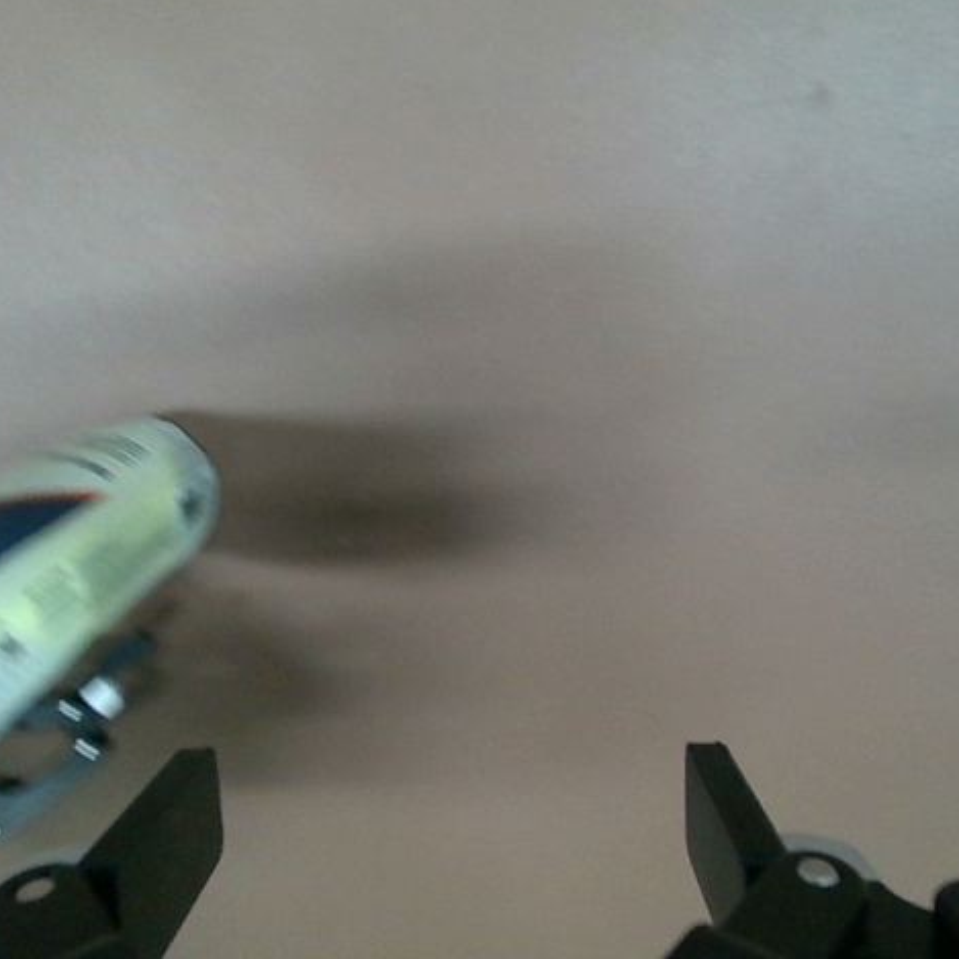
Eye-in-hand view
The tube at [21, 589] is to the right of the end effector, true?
no

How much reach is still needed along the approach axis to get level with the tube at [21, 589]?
Measured along the approach axis, the fingertips are short of the tube at [21, 589] by 10.3 centimetres.

